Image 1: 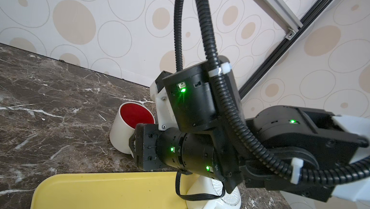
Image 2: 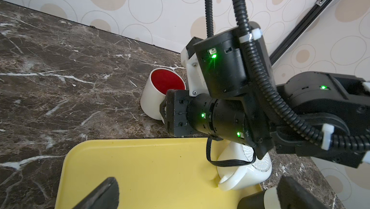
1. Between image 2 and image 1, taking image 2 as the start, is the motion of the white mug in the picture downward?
yes
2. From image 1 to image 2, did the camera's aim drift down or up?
down
